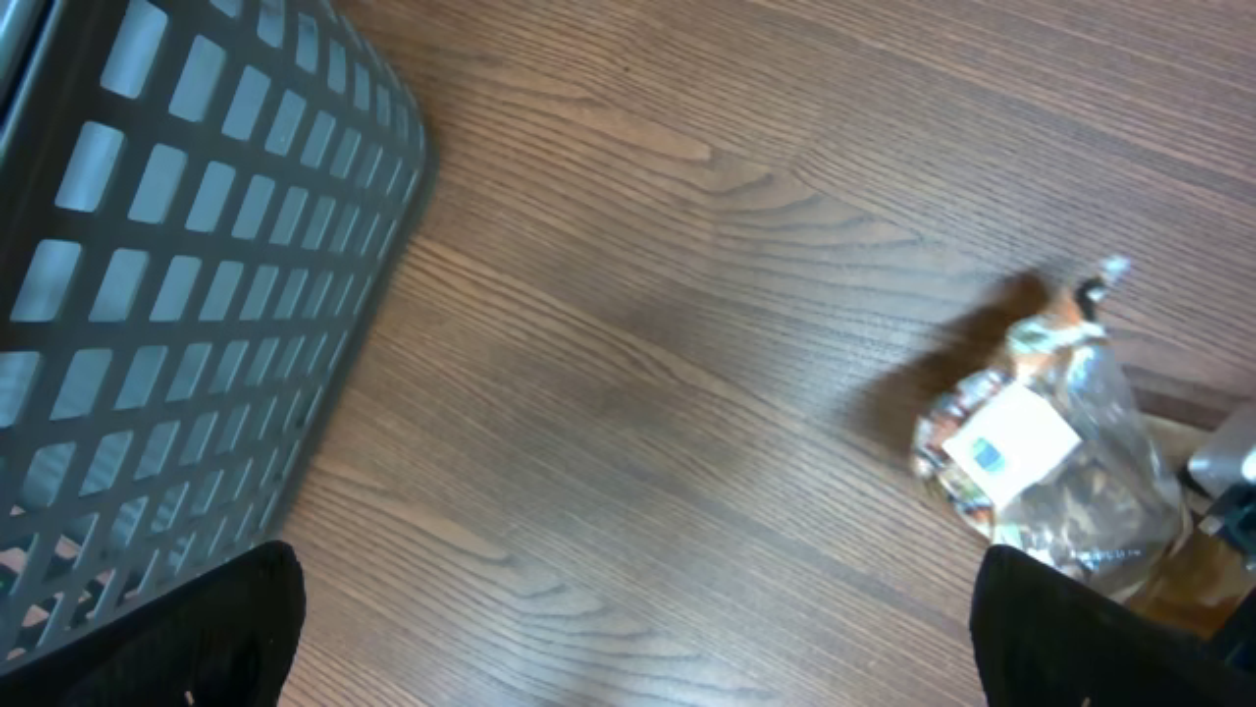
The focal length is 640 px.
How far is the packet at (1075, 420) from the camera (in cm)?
31.8
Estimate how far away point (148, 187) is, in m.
0.214
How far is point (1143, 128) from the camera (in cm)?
34.6
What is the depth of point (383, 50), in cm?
41.6
